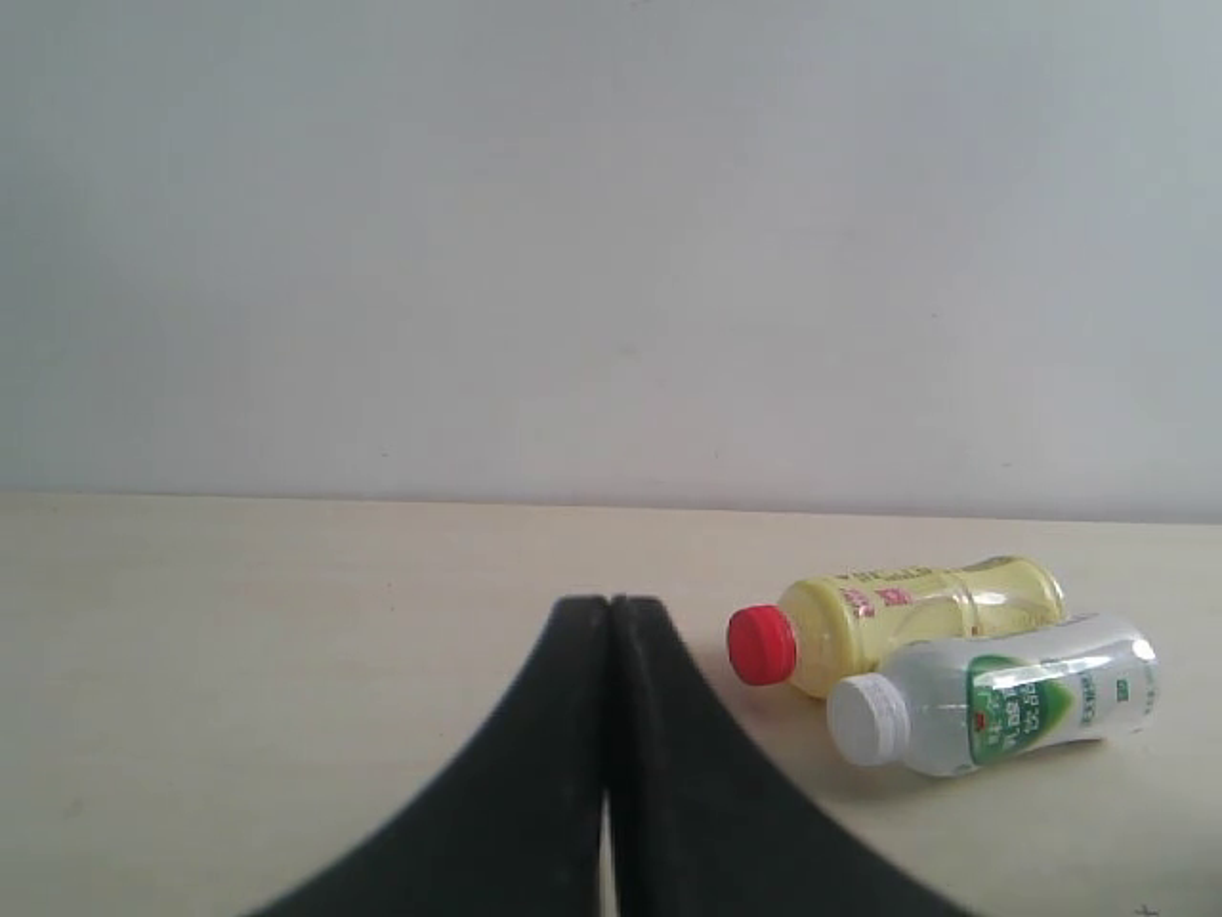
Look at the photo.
* **width (the green label at [1020, 698]):** 4 cm
* **the red cap grasp width:** 4 cm
* **camera range to the white bottle at [948, 707]:** 44 cm
